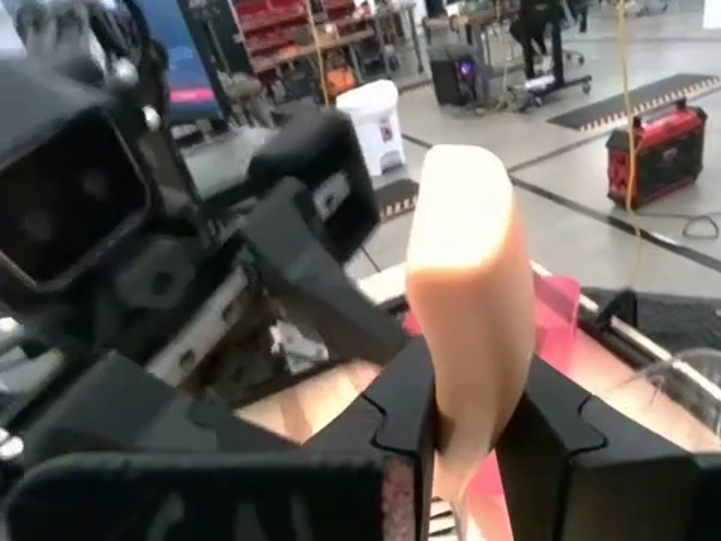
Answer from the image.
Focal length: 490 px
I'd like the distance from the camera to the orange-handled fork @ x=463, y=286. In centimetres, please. 5.7
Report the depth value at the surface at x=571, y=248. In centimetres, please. 225.8
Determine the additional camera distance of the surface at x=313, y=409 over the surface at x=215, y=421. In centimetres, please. 44.4
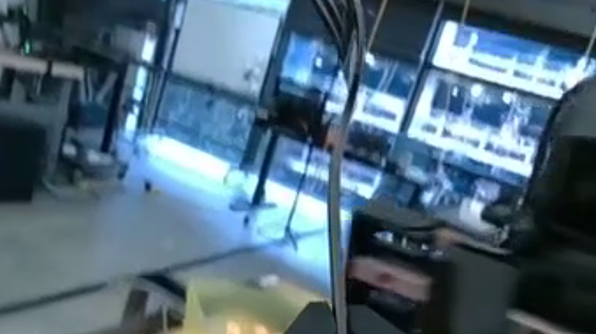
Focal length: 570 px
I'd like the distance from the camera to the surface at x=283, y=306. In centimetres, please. 78.6
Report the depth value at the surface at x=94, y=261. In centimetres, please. 299.3
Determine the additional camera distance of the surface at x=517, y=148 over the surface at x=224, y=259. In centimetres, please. 75.9
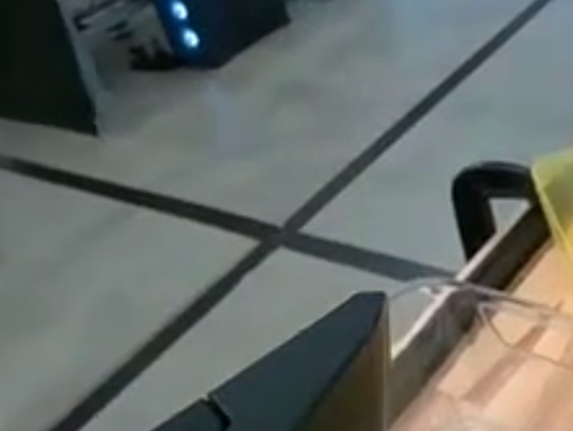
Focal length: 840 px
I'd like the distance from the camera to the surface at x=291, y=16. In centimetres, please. 377.9
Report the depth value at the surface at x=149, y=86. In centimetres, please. 358.6
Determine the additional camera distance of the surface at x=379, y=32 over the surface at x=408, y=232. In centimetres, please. 116.5
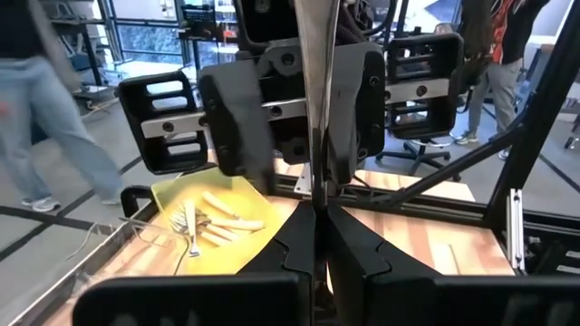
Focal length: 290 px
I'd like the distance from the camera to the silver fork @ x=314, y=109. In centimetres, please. 10.0
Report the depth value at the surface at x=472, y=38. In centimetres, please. 199.2
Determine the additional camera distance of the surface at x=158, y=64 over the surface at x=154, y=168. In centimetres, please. 459.3
